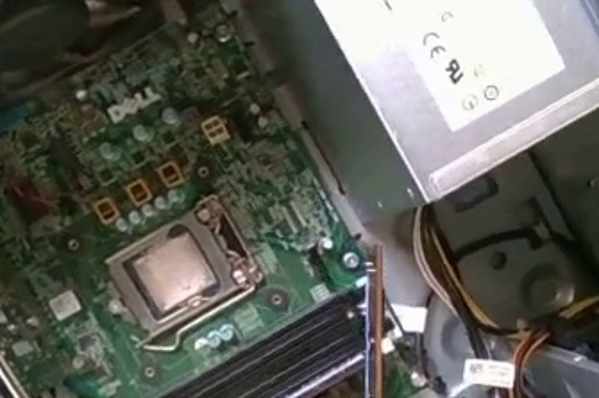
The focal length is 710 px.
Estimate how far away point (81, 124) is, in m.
0.355
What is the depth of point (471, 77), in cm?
22.4
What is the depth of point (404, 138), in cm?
22.4
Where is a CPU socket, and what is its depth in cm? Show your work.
Location: (183, 273)
Opposite edges: (130, 310), (242, 241)
Size in pixels = √((242 − 130)² + (310 − 241)²) = 132 px
Physical size ≈ 6.7 cm
Depth = focal length × physical size / size in pixels = 710 × 6.7 / 132 = 36.0 cm
